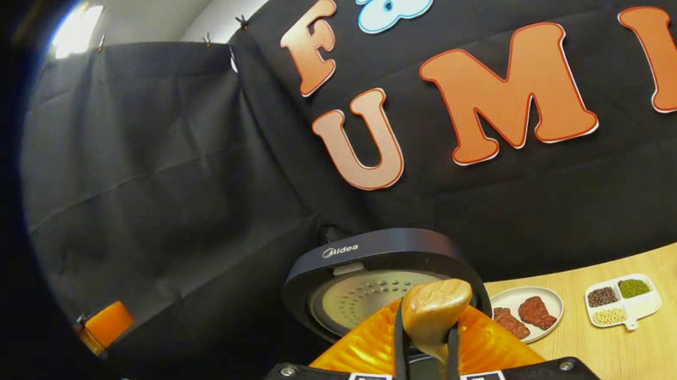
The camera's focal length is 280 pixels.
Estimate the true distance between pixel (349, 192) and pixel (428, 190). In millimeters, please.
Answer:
approximately 317 millimeters
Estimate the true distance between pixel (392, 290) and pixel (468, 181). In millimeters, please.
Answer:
approximately 464 millimeters
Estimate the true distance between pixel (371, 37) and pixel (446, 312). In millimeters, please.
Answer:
approximately 785 millimeters
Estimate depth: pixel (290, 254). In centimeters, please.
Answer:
approximately 95.2 centimeters
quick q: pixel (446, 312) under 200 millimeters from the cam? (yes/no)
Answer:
yes
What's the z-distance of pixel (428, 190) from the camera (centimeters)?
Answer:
approximately 72.9 centimeters
